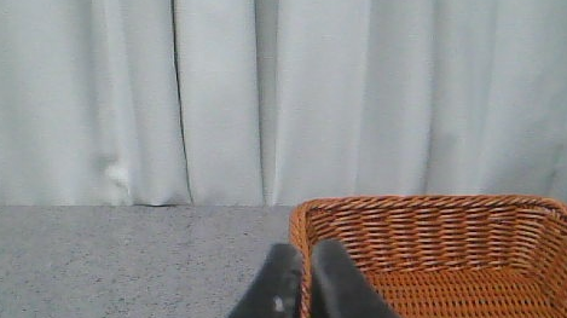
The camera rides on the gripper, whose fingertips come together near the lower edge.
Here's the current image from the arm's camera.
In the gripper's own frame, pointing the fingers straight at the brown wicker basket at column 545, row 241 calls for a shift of 21.1 centimetres right and 18.4 centimetres down.
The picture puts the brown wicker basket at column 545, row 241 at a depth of 51.0 centimetres.
